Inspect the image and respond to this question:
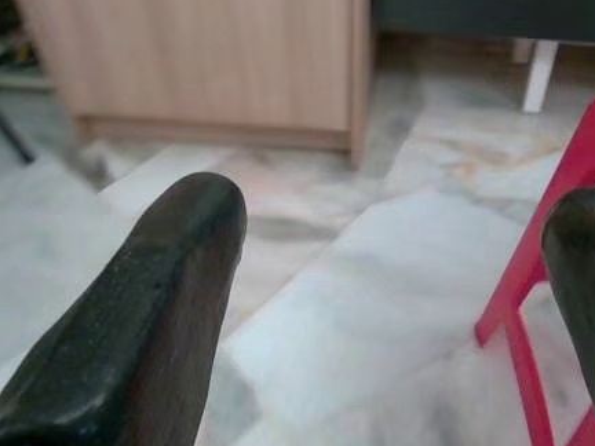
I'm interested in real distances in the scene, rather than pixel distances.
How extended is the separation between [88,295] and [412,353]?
2.434 feet

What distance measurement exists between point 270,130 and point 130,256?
3.239ft

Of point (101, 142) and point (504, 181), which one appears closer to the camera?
point (504, 181)

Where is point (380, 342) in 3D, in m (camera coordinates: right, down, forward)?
(0.117, 0.166, 0.784)

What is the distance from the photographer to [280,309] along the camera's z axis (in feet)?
2.74

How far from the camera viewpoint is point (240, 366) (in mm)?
770

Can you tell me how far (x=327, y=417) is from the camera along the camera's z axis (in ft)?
2.32

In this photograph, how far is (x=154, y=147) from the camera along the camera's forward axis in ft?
3.71

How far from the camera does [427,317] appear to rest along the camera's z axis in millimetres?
807

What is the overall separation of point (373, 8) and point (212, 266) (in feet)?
3.29

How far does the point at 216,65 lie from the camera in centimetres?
95.9

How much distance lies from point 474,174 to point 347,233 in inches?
11.48

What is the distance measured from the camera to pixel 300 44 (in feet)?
2.97

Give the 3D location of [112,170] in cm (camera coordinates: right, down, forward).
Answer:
(-34.5, -10.1, 108.7)

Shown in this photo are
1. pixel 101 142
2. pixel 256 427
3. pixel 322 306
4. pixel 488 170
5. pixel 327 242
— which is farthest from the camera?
pixel 101 142

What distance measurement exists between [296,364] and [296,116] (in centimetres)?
44.6

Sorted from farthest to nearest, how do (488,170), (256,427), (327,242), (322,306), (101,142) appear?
(101,142)
(488,170)
(327,242)
(322,306)
(256,427)

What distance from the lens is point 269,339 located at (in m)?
0.80

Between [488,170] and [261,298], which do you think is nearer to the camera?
[261,298]

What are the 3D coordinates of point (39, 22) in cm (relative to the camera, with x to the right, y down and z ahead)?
(-42.9, -33.5, 96.1)

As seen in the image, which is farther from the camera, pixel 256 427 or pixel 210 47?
pixel 210 47

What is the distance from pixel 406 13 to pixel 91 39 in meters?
0.55

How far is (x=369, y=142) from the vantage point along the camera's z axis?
3.696ft
